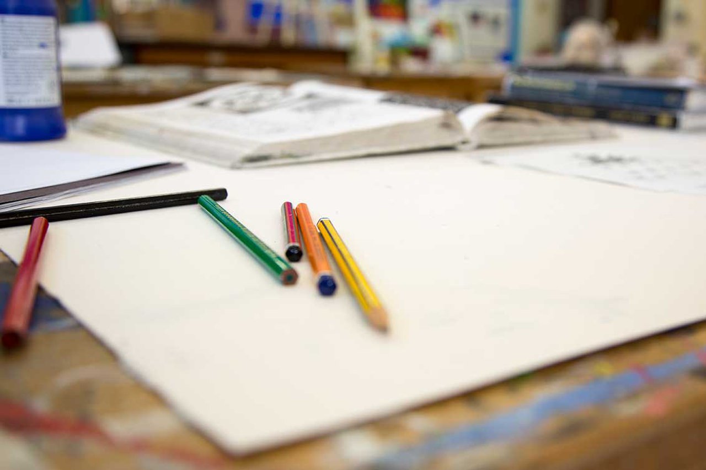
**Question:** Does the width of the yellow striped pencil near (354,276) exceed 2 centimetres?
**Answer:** nope

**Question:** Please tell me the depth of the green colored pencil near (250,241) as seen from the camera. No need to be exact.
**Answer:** ~49 centimetres

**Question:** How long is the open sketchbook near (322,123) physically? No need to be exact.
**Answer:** ~44 centimetres

